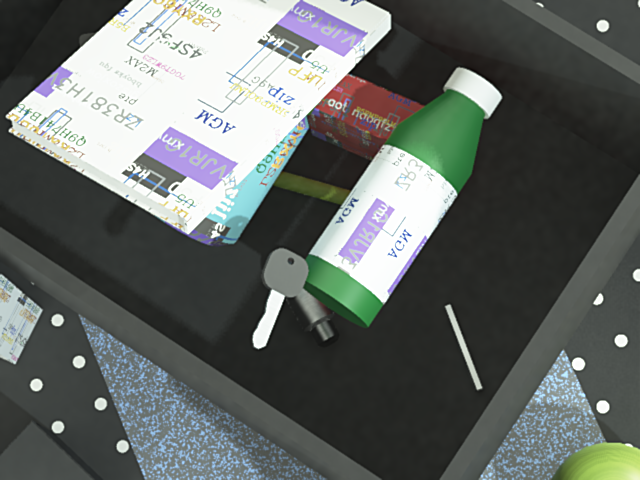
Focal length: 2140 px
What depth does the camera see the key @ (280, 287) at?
approx. 114 centimeters
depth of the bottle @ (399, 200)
approx. 115 centimeters
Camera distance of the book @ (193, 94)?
approx. 113 centimeters
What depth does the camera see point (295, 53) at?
approx. 114 centimeters
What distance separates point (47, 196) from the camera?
approx. 129 centimeters
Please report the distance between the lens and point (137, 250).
approx. 128 centimeters
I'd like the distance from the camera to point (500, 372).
approx. 125 centimeters
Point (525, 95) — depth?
approx. 126 centimeters
